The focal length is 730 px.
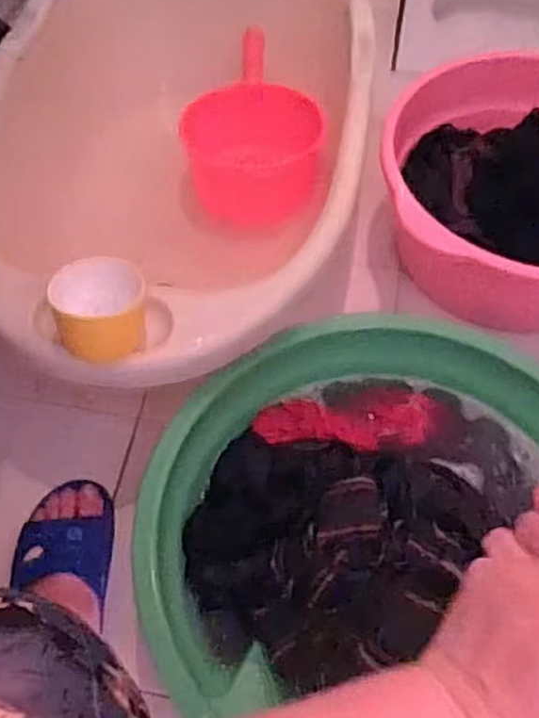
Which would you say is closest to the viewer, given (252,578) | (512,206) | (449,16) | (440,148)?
(252,578)

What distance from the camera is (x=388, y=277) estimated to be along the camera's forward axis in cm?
102.2

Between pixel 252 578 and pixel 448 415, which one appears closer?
pixel 252 578

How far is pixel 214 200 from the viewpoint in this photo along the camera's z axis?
3.561ft

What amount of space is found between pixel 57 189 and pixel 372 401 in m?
0.589

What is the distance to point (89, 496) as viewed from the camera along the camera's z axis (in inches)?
32.55

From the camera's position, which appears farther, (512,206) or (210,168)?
(210,168)

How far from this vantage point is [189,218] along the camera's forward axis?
1089 millimetres

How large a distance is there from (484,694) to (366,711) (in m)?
0.051

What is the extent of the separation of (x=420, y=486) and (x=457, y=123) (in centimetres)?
58.1

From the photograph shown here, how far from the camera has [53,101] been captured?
1058mm

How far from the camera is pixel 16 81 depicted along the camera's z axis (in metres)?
1.026

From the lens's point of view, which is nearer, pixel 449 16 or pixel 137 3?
pixel 137 3

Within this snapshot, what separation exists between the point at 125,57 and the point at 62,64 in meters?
0.092

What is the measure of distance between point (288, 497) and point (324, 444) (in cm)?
8.0

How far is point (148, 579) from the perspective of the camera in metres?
0.651

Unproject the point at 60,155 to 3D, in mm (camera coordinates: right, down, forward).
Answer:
(-310, -303, 1077)

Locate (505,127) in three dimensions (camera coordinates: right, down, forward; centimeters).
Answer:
(34.6, -33.9, 108.8)

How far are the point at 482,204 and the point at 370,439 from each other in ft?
1.167

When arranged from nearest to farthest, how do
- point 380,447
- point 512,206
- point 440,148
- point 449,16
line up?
point 380,447, point 512,206, point 440,148, point 449,16

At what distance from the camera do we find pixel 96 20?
1.040m

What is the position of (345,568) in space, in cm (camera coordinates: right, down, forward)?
(7.0, 19.3, 67.5)

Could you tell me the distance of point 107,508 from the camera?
32.90 inches
